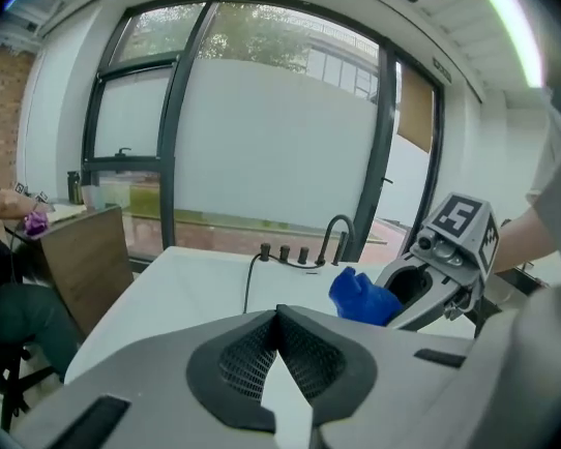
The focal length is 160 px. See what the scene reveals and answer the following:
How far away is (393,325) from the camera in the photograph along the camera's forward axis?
11.9cm

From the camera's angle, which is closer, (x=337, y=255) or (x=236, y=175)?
(x=337, y=255)

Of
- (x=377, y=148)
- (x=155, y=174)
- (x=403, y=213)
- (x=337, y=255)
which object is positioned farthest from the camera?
(x=403, y=213)

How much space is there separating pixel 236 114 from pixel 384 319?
1.25 metres

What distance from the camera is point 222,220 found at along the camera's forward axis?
3.768 ft

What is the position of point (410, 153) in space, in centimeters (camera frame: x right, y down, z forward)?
(129.9, -72.6, 125.2)

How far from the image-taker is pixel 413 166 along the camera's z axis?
1.30 metres

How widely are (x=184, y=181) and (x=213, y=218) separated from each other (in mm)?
350

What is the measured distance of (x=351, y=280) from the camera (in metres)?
0.14

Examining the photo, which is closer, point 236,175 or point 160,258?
point 160,258

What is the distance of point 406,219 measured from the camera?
1470 mm

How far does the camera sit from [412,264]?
167 mm

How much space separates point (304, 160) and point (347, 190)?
1.444ft

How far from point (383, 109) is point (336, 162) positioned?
2.250 feet

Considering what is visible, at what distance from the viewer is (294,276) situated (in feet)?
2.45

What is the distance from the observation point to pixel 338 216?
0.68 meters

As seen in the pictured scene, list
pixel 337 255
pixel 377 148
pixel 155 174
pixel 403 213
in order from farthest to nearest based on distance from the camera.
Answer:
pixel 403 213, pixel 377 148, pixel 155 174, pixel 337 255

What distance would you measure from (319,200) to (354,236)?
0.69m

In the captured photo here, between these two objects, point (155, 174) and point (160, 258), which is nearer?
point (160, 258)

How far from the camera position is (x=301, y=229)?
127.9 cm

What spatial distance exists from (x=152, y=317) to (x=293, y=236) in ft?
3.53

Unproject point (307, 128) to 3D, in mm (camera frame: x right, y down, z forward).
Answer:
(203, -705, 1052)

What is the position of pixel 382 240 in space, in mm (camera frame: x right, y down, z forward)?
(1087, 160, 1500)
